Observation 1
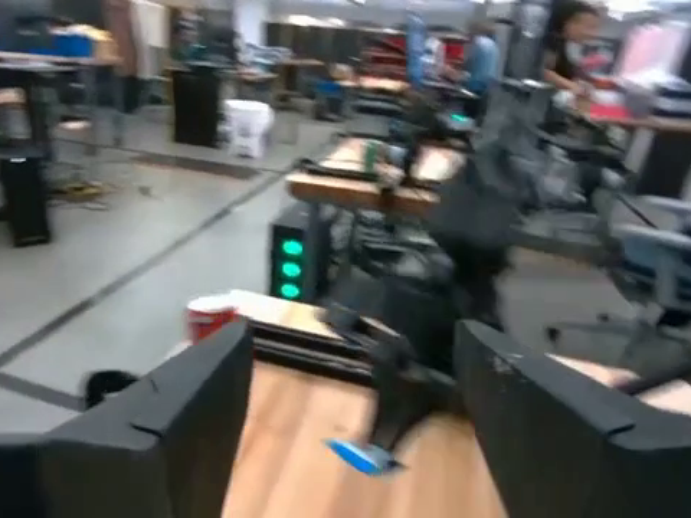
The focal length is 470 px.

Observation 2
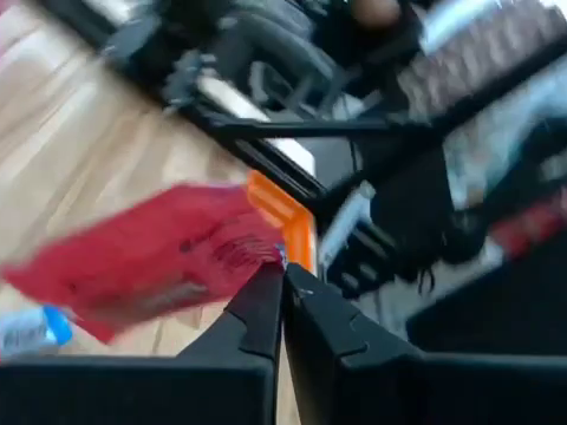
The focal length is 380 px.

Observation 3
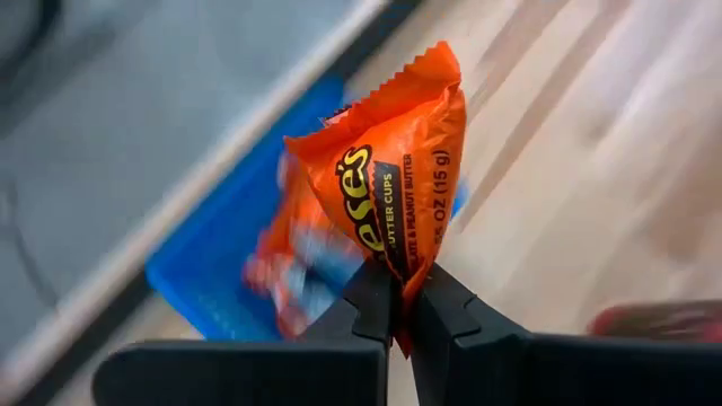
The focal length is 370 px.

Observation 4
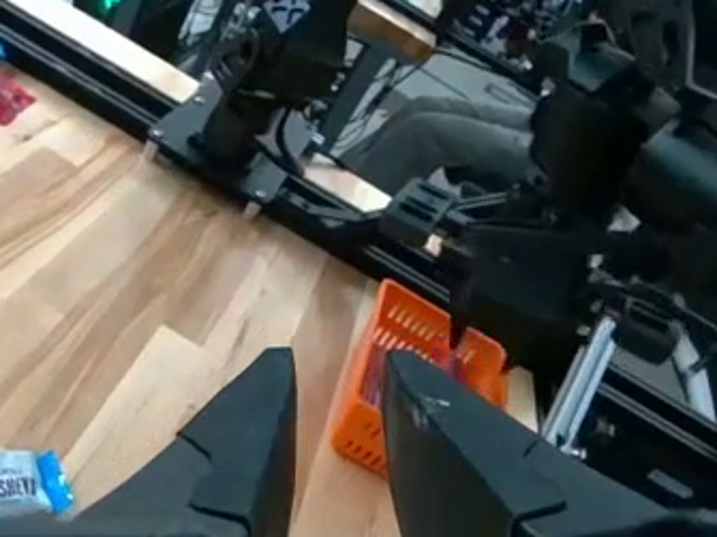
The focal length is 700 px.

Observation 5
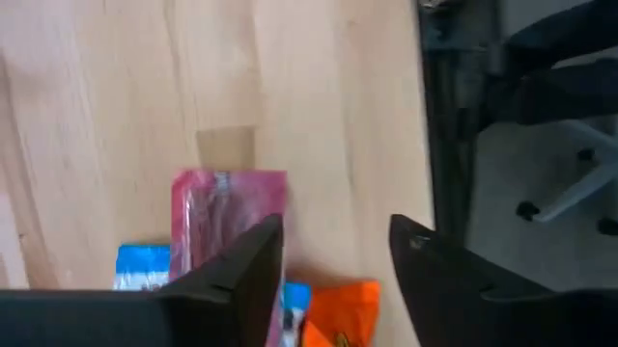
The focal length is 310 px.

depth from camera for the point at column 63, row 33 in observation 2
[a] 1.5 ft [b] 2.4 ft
a
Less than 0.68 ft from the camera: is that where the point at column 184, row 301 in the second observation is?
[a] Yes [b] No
a
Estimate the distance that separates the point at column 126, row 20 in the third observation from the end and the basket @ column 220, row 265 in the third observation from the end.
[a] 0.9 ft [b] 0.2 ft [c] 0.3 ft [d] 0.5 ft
a
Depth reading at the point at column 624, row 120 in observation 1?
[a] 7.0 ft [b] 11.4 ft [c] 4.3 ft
b
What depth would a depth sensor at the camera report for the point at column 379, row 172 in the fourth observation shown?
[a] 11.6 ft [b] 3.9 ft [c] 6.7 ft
c
